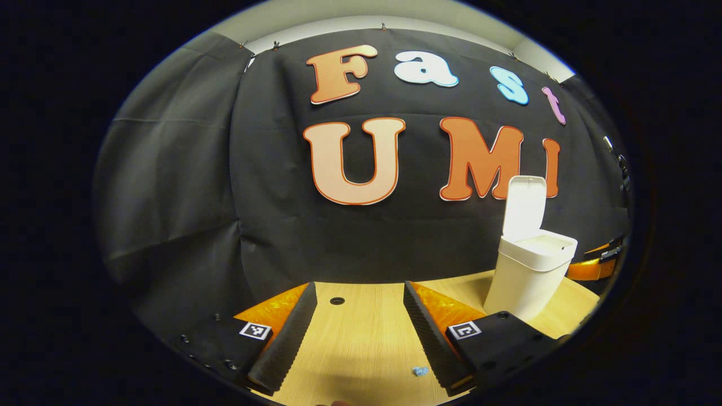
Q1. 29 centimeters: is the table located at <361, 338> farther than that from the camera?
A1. yes

